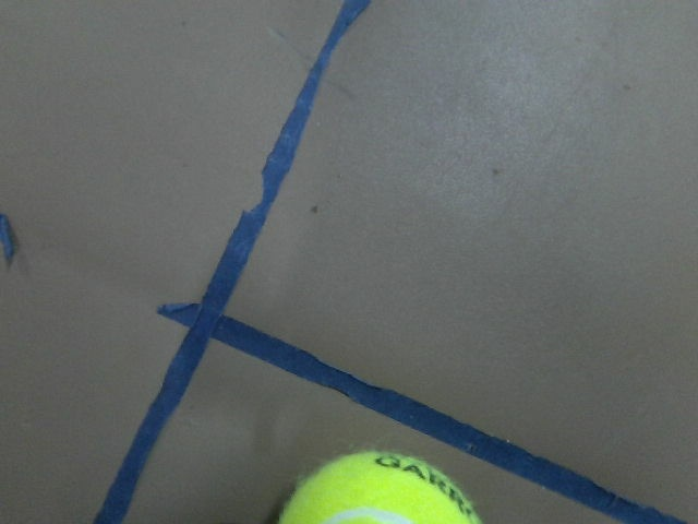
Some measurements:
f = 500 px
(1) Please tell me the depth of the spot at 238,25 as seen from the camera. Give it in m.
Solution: around 0.209m
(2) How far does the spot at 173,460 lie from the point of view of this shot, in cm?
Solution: around 19.3cm
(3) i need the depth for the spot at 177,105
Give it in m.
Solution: around 0.206m
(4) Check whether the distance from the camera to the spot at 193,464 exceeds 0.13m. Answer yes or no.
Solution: yes
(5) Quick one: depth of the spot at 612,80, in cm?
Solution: around 20.6cm
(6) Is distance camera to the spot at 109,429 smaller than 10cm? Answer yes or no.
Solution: no
